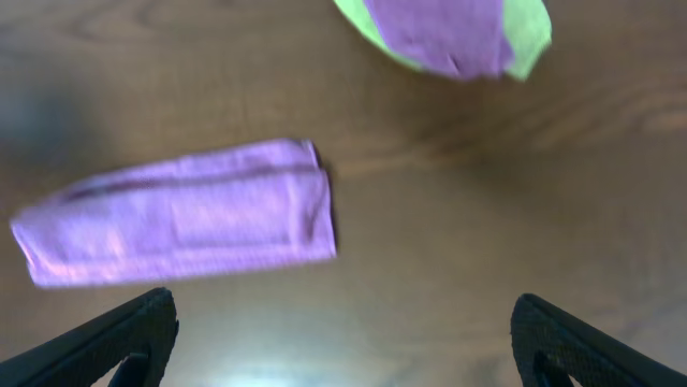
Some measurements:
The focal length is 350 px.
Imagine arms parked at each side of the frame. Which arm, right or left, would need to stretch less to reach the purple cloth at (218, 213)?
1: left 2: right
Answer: 1
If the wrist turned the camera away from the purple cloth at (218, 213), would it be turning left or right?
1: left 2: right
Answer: 2
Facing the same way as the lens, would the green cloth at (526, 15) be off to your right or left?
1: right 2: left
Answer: 1
